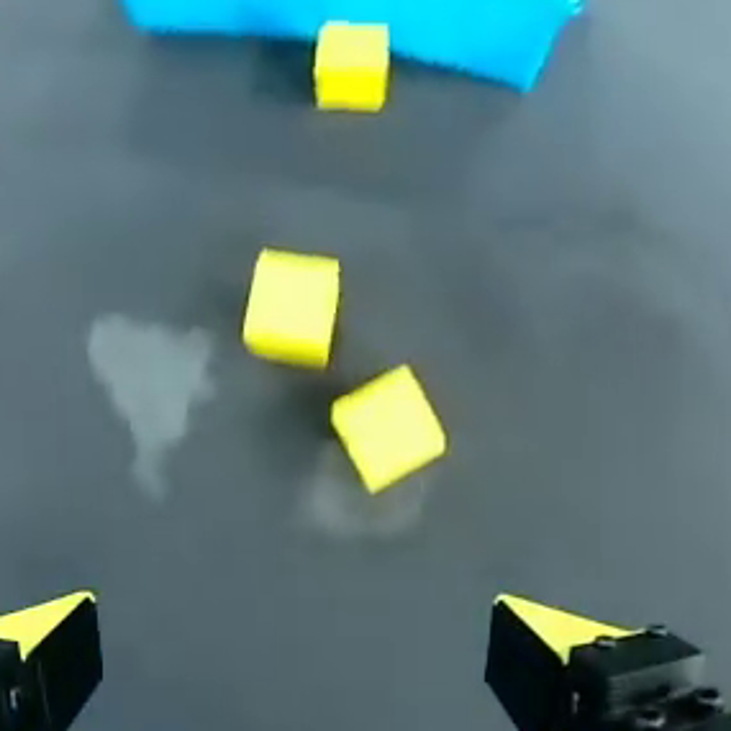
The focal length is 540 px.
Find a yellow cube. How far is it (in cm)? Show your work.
Pixel: (388, 432)
Edge pixels: (366, 386), (410, 470)
Size in pixels = √((410 - 366)² + (470 - 386)²) = 95 px
True size ≈ 3.3 cm
Depth = focal length × true size / size in pixels = 540 × 3.3 / 95 = 18.8 cm
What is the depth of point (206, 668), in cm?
20.9
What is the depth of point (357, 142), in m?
0.230
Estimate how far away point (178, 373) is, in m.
0.225
